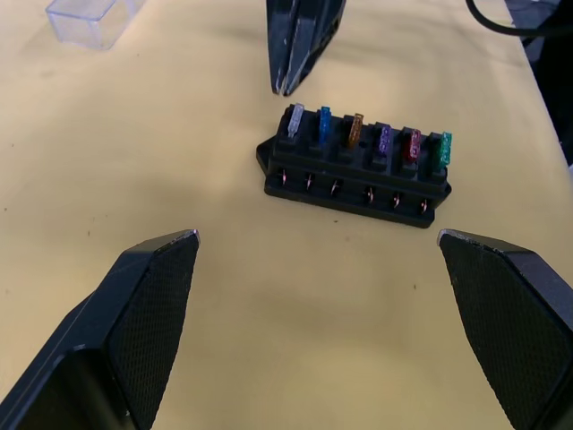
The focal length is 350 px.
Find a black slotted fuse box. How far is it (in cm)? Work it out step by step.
Position in the image: (377, 170)
Opposite edges: (261, 144), (448, 183)
Span in pixels = √((448 − 261)² + (183 − 144)²) = 191 px
True span ≈ 11.1 cm
Distance = focal length × true span / span in pixels = 350 × 11.1 / 191 = 20.3 cm
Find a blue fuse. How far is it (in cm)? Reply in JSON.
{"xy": [299, 107], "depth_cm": 20.2}
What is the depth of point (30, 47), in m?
0.268
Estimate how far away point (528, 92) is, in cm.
29.3
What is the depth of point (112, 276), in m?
0.068
